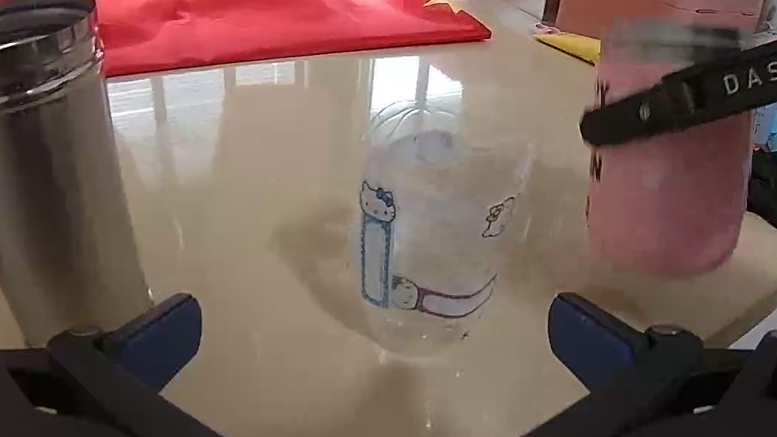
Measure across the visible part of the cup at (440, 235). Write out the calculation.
Actual size ≈ 5.8 cm
Endpoints: (359, 216), (507, 251)
Apparent size = √((507 − 359)² + (251 − 216)²) = 152 px
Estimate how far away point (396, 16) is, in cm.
63.5
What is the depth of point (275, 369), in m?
0.219
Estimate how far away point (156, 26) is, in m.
0.538
